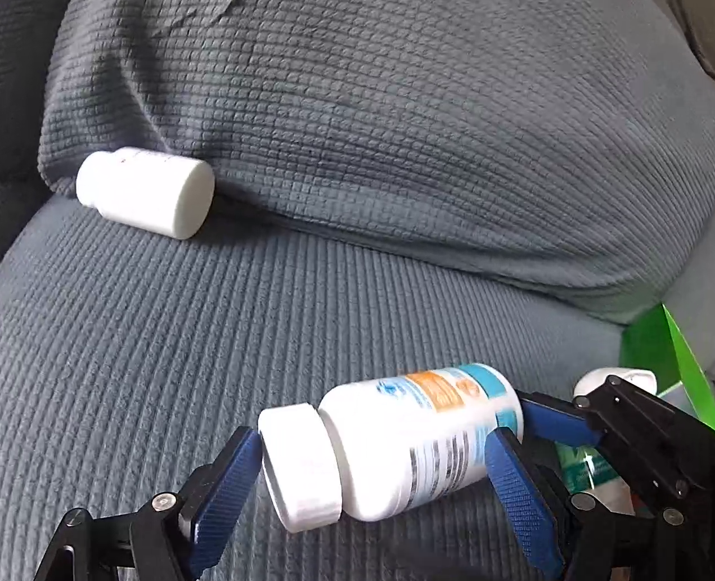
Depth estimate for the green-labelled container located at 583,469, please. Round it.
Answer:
0.14 meters.
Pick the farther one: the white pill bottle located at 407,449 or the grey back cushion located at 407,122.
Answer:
The grey back cushion.
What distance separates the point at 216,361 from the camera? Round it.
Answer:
0.14 meters.
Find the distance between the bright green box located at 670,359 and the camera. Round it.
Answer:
0.19 meters.
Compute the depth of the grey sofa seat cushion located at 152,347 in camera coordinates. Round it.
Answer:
0.13 meters.
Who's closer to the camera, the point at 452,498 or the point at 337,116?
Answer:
The point at 452,498.
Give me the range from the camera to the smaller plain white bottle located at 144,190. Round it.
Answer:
0.15 meters.
